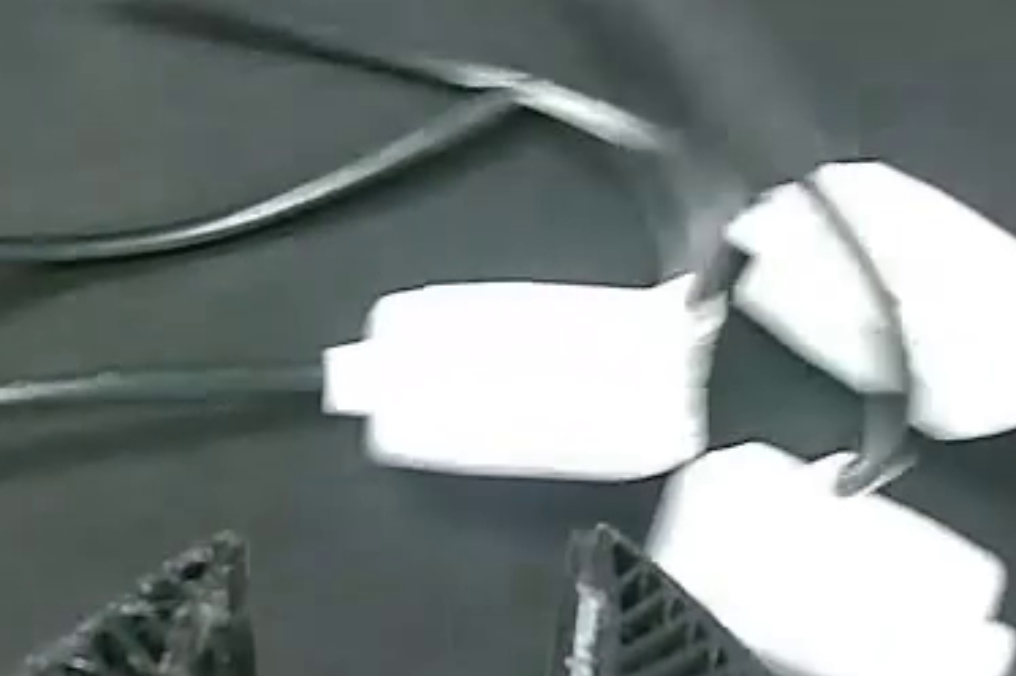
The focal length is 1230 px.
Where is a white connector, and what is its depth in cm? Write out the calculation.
Position in the image: (522, 381)
Edge pixels: (522, 283), (529, 476)
Apparent span = sqrt((529 - 522)**2 + (476 - 283)**2) = 193 px
Real span ~ 3.2 cm
Distance = focal length * real span / apparent span = 1230 * 3.2 / 193 = 20.4 cm
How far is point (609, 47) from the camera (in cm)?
22.8
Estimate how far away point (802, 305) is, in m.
0.210
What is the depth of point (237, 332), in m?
0.213
